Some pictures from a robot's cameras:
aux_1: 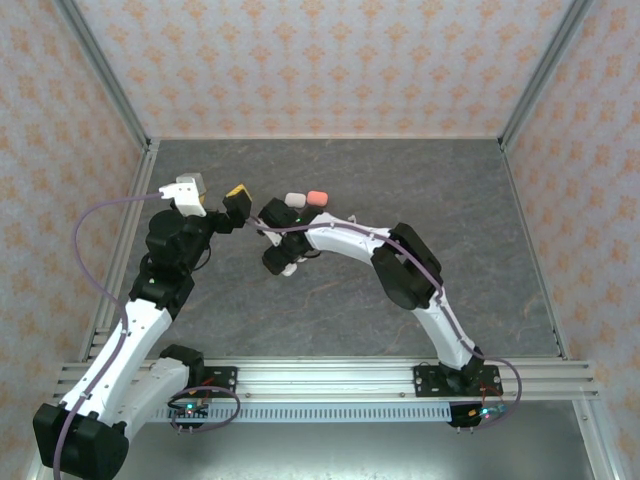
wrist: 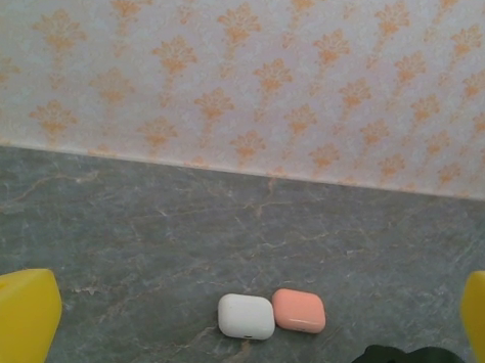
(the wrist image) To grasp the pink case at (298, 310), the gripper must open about 6 centimetres.
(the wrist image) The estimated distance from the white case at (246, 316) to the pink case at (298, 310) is 6 centimetres.
